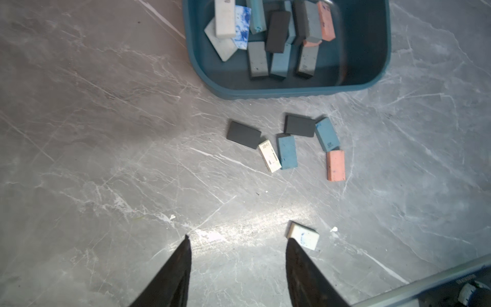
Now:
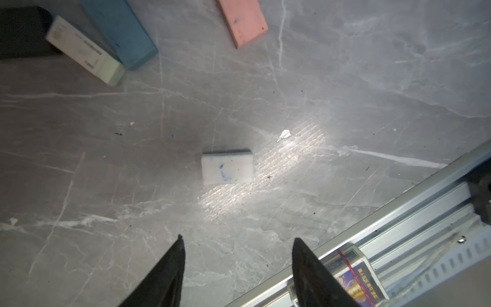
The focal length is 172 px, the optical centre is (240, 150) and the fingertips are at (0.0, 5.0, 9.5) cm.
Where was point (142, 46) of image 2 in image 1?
[292, 163]
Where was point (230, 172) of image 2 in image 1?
[305, 239]
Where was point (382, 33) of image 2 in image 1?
[388, 199]
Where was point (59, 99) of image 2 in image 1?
[240, 166]
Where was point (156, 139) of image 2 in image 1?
[274, 204]
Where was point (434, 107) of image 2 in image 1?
[405, 246]
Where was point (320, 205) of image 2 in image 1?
[340, 280]
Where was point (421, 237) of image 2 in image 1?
out of view
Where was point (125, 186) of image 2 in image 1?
[245, 222]
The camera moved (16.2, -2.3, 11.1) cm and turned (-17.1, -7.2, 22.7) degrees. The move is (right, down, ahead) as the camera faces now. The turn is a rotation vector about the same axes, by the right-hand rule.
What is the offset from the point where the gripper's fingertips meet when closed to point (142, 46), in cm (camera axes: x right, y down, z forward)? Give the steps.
In image 1: (292, 163)
Lens distortion: small
Without the rotation = (292, 163) rotated by (17.1, 7.2, -22.7) degrees = (309, 84)
Disparity in x = 309 - 142 = 167 px
Pixels from centre = 309 - 240 = 69 px
Depth = (focal length * move right - pixels from centre * move ahead) / disparity = (172 * 16.2 - 69 * 11.1) / 167 = (2786.4 - 765.9) / 167 = 2020.5 / 167 = 12.1 cm
Right of the camera: about -6.9 cm
Down from the camera: about -6.9 cm
From the fingertips = (right, down, depth) - fingertips = (-6.9, -6.9, 12.1) - (0.0, 5.0, 9.5) = (-6.9, -11.9, 2.6) cm
Between the fingers? no
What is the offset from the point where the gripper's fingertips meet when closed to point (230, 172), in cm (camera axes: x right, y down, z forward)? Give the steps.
In image 1: (305, 239)
Lens distortion: small
Without the rotation = (305, 239) rotated by (17.1, 7.2, -22.7) degrees = (344, 152)
Disparity in x = 344 - 230 = 114 px
Pixels from centre = 344 - 240 = 104 px
Depth = (focal length * move right - pixels from centre * move ahead) / disparity = (172 * 16.2 - 104 * 11.1) / 114 = (2786.4 - 1154.4) / 114 = 1632 / 114 = 14.3 cm
Right of the camera = (x - centre x) * depth / focal length = (230 - 240) * 14.3 / 172 = -0.8 cm
Down from the camera = (y - centre y) * depth / focal length = (172 - 150) * 14.3 / 172 = 1.8 cm
From the fingertips = (right, down, depth) - fingertips = (-0.8, 1.8, 14.3) - (0.0, 5.0, 9.5) = (-0.8, -3.2, 4.8) cm
Between the fingers? no
